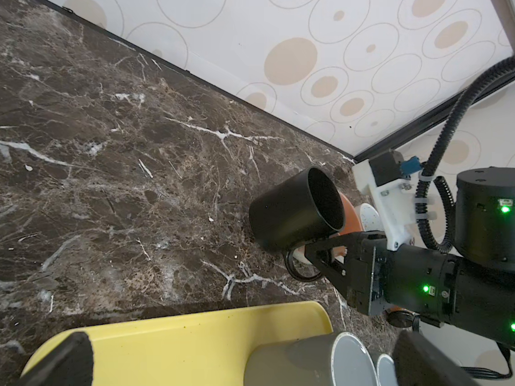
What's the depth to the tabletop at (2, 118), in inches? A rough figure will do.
About 11in

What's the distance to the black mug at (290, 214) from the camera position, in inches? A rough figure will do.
About 14in

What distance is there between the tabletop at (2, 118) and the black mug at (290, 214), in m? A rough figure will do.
About 0.31m

